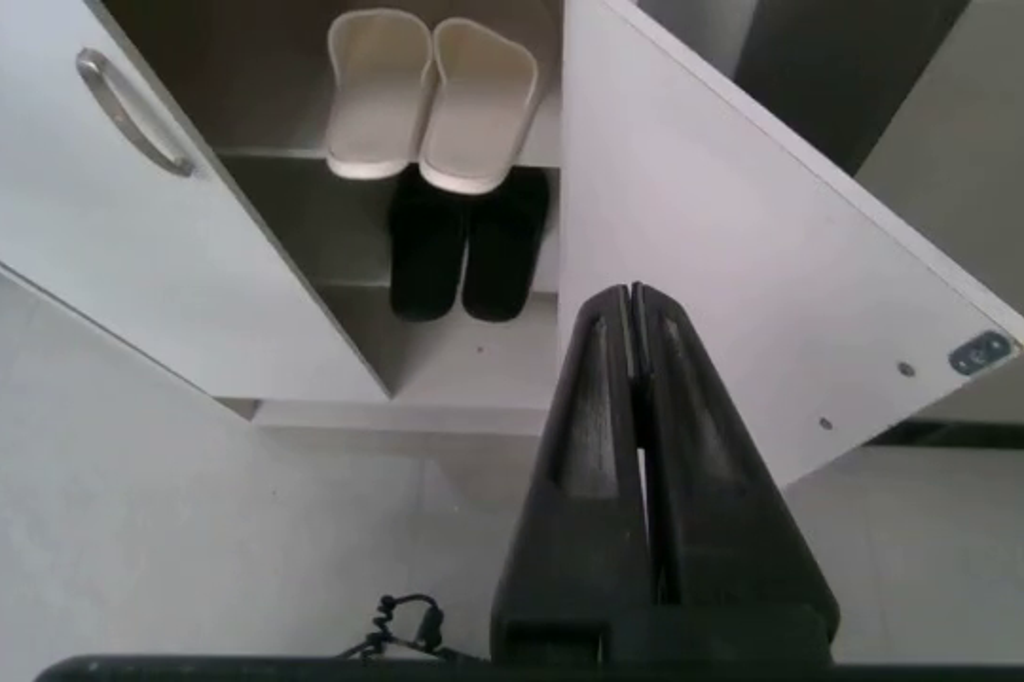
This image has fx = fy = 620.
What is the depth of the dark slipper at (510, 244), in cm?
75.0
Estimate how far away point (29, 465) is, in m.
1.014
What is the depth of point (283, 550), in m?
1.017
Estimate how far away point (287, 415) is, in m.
1.105
